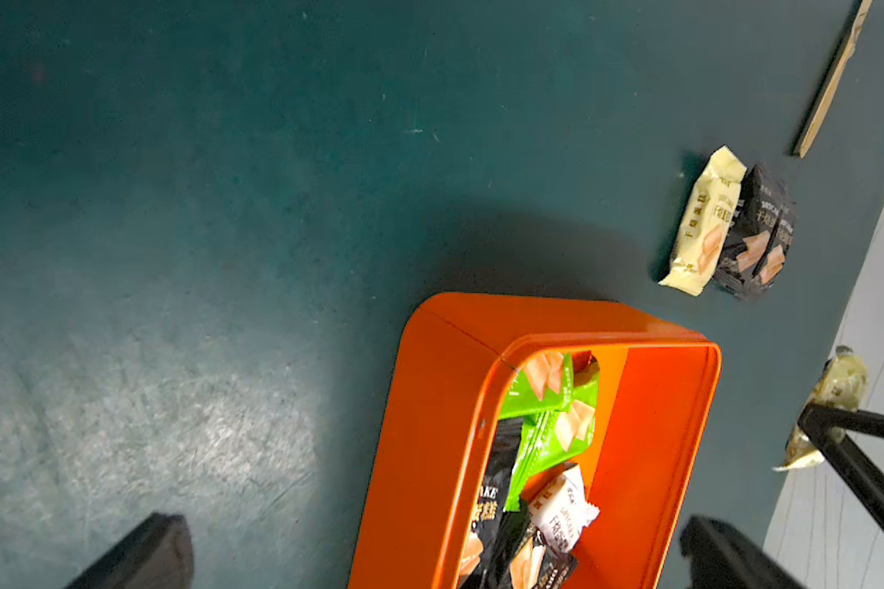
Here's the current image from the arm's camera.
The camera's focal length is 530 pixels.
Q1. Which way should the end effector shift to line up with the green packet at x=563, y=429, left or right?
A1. right

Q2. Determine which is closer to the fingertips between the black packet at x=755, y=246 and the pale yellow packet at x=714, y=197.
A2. pale yellow packet

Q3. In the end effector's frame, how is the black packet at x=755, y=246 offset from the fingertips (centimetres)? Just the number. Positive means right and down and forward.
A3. 22.4, 7.4, 27.1

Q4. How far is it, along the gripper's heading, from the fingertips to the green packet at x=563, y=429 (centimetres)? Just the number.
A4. 14.9

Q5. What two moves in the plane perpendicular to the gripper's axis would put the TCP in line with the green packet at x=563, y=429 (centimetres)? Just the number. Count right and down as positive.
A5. 6.7, 11.6

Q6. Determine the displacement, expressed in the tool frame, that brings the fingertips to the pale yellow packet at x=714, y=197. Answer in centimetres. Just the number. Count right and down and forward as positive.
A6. 17.4, 3.2, 24.9

